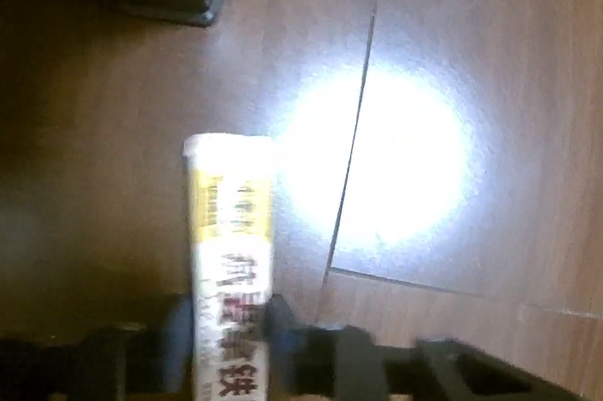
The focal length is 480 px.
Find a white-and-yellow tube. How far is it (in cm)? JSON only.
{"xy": [232, 265], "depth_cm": 13.3}
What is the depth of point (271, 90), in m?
0.163
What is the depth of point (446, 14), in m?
0.169
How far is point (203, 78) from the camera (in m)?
0.162
